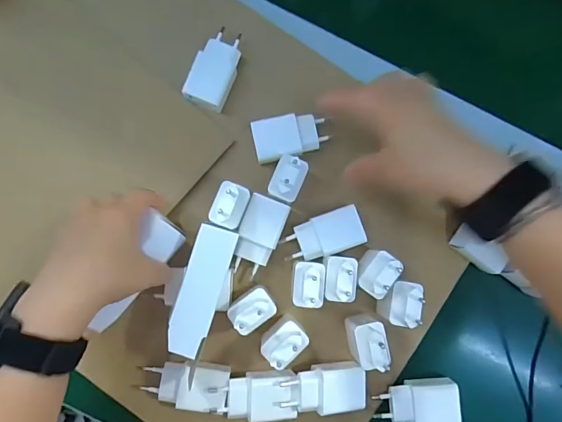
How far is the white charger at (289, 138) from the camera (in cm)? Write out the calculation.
Endpoints: (252, 136), (324, 120)
Real span ≈ 7.4 cm
Span in pixels = √((324 − 252)² + (136 − 120)²) = 74 px
Focal length ≈ 410 px
Depth = focal length × real span ÷ span in pixels = 410 × 7.4 ÷ 74 = 41.0 cm
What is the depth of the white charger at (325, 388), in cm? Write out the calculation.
Endpoints: (298, 388), (366, 388)
Real span ≈ 6.3 cm
Span in pixels = 366 − 298 = 68 px
Depth = focal length × real span ÷ span in pixels = 410 × 6.3 ÷ 68 = 38.0 cm
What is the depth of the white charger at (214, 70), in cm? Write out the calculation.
Endpoints: (224, 27), (193, 102)
Real span ≈ 8.0 cm
Span in pixels = √((224 − 193)² + (102 − 27)²) = 81 px
Depth = focal length × real span ÷ span in pixels = 410 × 8.0 ÷ 81 = 40.5 cm
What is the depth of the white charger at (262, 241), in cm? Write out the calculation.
Endpoints: (266, 196), (235, 272)
Real span ≈ 8.0 cm
Span in pixels = √((266 − 235)² + (272 − 196)²) = 82 px
Depth = focal length × real span ÷ span in pixels = 410 × 8.0 ÷ 82 = 40.0 cm
